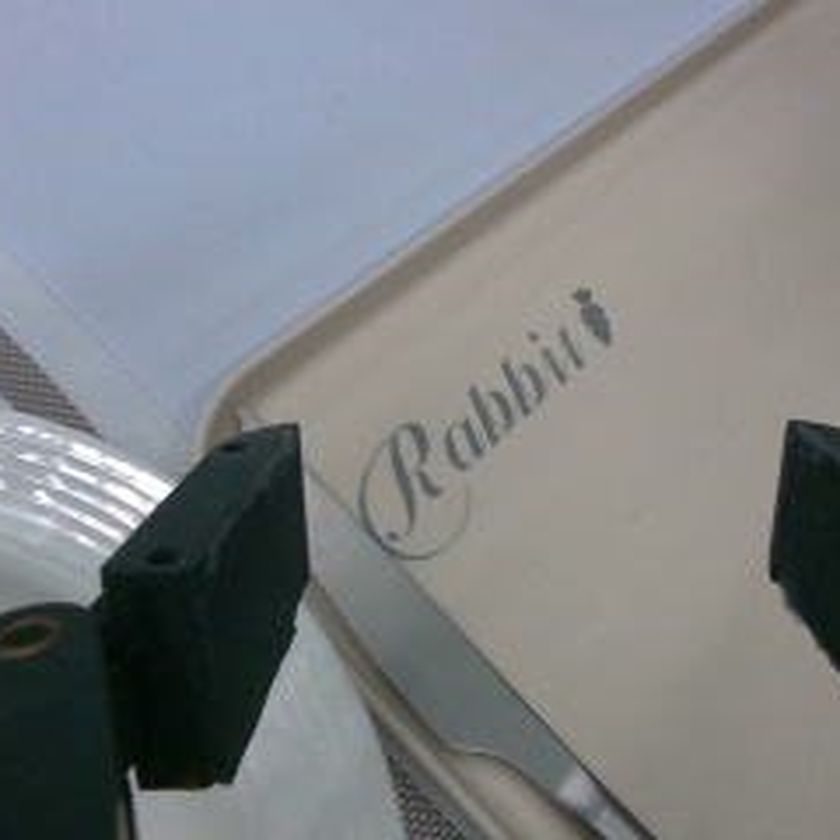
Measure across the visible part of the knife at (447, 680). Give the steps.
Real span ~ 1.9 cm
Edge pixels: (417, 709), (478, 652)
Span in the image = sqrt((478 - 417)**2 + (709 - 652)**2) = 83 px
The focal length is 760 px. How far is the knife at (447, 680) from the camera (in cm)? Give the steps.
Distance = focal length * real span / span in the image = 760 * 1.9 / 83 = 17.4 cm
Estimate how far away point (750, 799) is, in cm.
18.6
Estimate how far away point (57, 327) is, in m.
0.203
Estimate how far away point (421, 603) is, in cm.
18.6
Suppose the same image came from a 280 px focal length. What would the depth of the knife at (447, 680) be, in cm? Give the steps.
Distance = focal length * real span / span in the image = 280 * 1.9 / 83 = 6.4 cm
